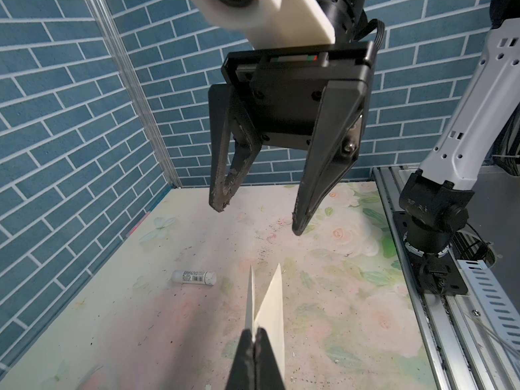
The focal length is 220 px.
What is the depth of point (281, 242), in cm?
53.9
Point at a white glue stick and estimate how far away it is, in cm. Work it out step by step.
Pixel: (181, 276)
Edge pixels: (171, 275), (216, 278)
Size in the image = sqrt((216 - 171)^2 + (278 - 275)^2) = 45 px
Actual size: about 10.4 cm
Depth = focal length * actual size / size in the image = 220 * 10.4 / 45 = 50.8 cm
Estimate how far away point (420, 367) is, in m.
0.312
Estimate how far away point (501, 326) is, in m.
0.329
